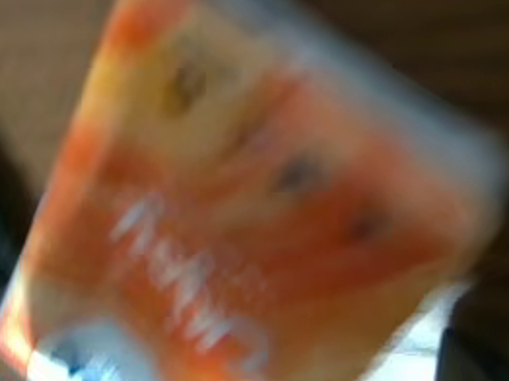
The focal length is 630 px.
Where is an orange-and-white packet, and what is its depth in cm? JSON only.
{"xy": [272, 197], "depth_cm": 7.2}
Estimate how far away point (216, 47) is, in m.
0.073
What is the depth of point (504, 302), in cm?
9.0
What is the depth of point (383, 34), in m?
0.090
